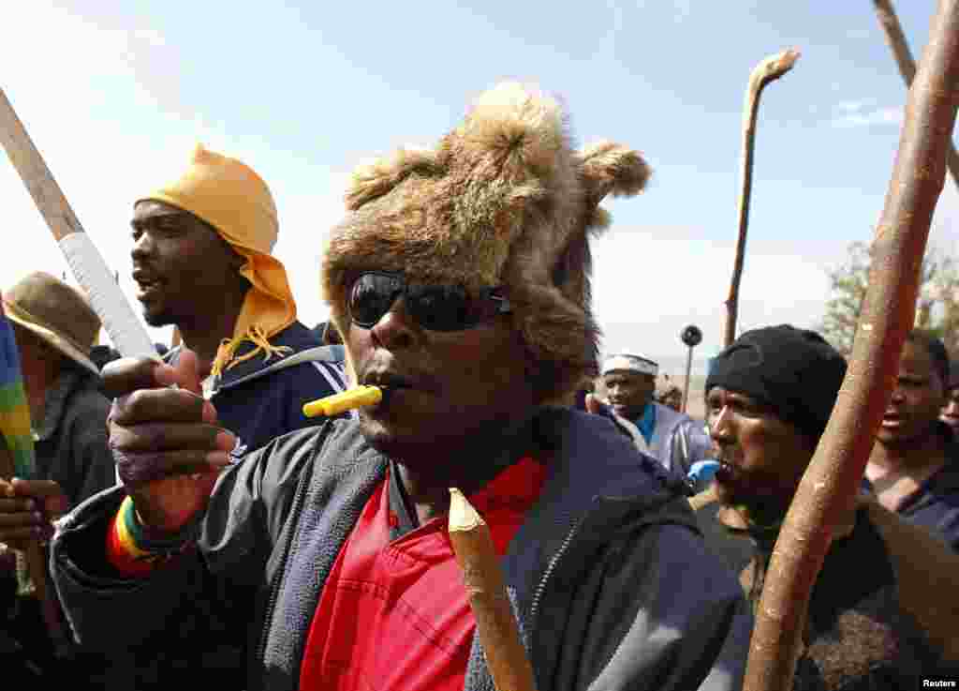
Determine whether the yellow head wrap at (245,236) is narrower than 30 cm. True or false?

true

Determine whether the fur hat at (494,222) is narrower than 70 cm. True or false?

true

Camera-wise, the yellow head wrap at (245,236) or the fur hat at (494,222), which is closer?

It's the fur hat.

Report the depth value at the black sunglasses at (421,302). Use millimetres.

Close to 1191 mm.

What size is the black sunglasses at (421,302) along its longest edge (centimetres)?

It's 15.8 cm long.

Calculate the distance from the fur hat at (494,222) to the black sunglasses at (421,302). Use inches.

Somewhere around 4.1 in.

